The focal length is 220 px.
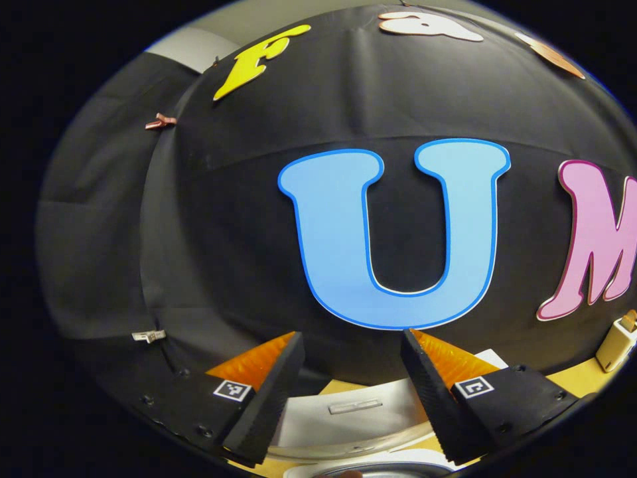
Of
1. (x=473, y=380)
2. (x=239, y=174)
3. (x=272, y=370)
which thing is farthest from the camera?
(x=239, y=174)

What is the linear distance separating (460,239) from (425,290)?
0.094 meters

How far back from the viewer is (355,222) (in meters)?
0.286

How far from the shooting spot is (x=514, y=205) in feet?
0.608

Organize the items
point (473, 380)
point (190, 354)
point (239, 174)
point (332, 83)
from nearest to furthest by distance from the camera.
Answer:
point (473, 380)
point (332, 83)
point (239, 174)
point (190, 354)

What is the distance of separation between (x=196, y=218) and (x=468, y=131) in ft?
1.865

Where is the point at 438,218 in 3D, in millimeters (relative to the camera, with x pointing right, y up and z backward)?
(153, 31, -239)

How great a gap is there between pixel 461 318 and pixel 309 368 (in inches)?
15.00

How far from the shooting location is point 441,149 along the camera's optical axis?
21.6cm

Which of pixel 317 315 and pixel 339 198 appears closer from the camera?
pixel 339 198

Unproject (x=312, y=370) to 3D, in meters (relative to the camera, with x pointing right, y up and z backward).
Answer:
(-0.029, -0.366, -0.434)

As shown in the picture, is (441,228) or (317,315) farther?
(317,315)

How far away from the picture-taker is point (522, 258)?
190 millimetres

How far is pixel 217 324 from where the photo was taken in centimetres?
49.8

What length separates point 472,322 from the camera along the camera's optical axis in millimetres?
240

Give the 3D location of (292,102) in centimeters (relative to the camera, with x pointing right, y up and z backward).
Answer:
(-5.7, 27.5, -30.5)

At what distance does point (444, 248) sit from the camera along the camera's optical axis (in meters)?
0.242

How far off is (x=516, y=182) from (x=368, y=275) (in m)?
0.262

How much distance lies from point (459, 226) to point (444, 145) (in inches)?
4.81

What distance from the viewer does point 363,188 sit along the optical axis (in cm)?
27.3

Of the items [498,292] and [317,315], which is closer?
[498,292]

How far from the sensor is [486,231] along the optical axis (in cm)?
21.0

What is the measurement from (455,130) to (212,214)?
0.477m
